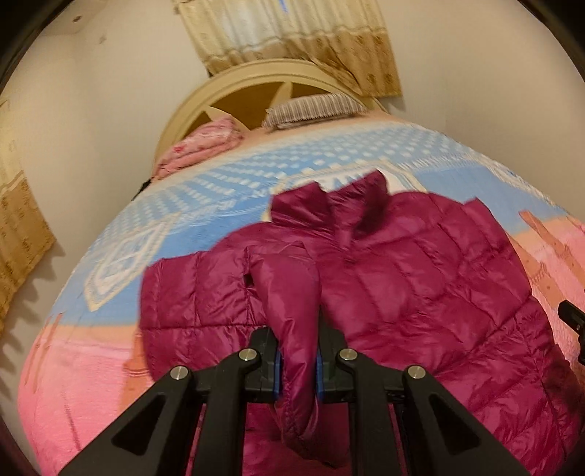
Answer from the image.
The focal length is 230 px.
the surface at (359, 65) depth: 1146 mm
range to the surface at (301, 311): 92 mm
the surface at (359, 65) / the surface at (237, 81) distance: 882 mm
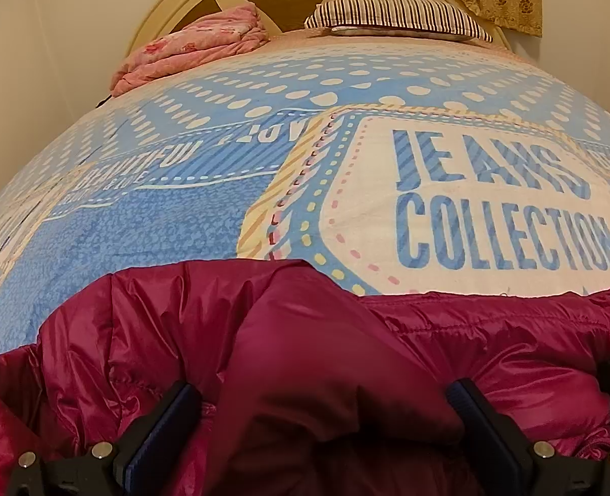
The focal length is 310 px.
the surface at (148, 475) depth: 56 mm
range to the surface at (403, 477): 62 mm
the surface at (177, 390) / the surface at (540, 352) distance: 126 mm
